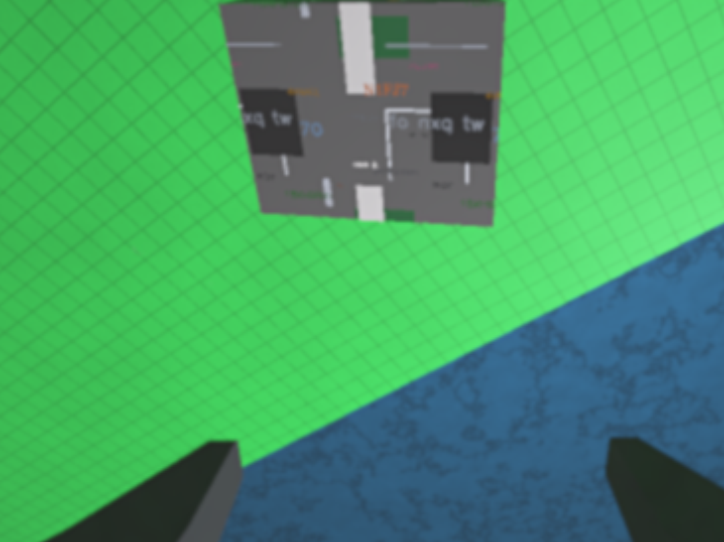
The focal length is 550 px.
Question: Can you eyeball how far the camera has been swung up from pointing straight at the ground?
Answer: Approx. 33 degrees

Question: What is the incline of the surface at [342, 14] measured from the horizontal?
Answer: Approx. 11 degrees

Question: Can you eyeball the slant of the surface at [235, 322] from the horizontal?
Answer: Approx. 0 degrees

